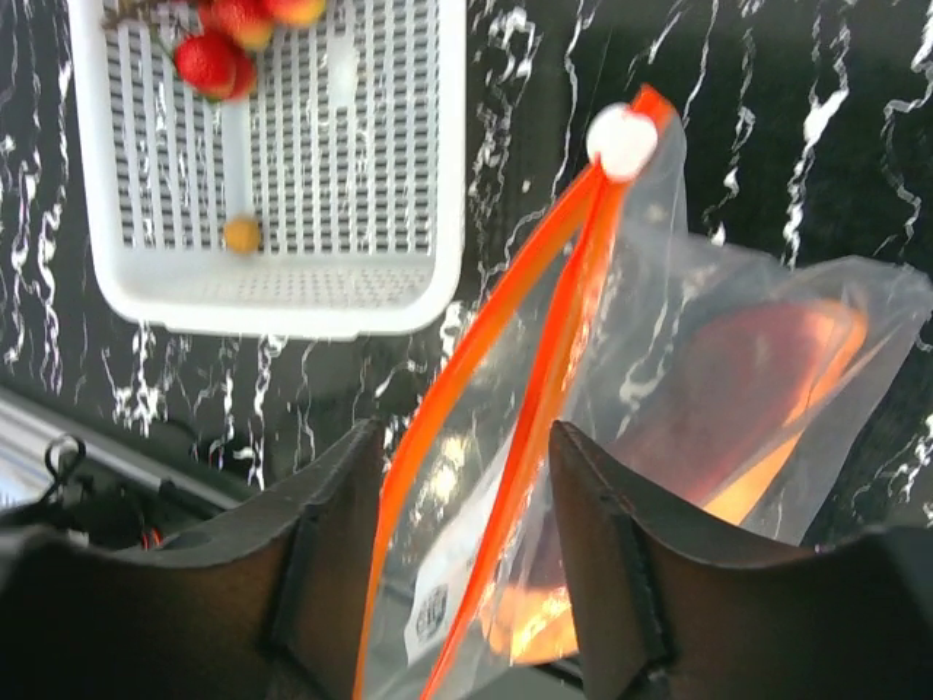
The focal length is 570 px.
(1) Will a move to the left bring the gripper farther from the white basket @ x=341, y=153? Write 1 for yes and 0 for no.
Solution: 0
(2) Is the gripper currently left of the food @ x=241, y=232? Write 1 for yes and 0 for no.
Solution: 0
